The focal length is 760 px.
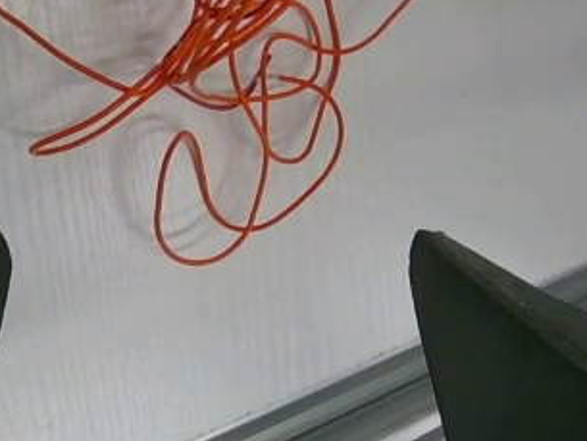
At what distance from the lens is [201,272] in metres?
0.260

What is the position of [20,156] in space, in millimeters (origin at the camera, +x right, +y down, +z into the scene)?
(-79, -18, 212)

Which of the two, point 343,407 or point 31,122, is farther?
point 343,407

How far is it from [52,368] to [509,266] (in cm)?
21.2

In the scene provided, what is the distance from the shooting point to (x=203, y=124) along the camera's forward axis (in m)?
0.243

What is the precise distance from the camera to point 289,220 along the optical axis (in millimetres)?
275

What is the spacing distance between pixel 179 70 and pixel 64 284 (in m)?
0.076

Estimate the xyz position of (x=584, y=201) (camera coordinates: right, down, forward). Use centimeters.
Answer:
(13.7, -1.0, 37.5)

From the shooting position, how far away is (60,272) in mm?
230

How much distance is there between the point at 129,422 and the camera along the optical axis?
0.262 meters

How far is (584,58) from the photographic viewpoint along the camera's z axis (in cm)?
34.4

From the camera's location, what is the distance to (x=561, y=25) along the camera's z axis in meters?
0.329

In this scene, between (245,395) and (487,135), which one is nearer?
(245,395)

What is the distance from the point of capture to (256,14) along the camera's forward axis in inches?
9.46

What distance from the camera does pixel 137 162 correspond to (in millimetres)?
234

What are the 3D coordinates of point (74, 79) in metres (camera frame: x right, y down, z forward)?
(-0.064, -0.041, 0.214)

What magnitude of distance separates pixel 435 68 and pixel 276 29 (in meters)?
0.077

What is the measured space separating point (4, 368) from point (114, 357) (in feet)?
0.119

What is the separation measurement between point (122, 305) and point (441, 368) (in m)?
0.138

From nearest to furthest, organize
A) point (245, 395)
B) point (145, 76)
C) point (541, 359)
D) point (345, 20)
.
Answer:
point (541, 359) → point (145, 76) → point (345, 20) → point (245, 395)

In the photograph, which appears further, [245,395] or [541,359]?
[245,395]

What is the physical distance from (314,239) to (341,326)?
0.042 metres

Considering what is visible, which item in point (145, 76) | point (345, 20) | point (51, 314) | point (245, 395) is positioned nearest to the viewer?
point (145, 76)
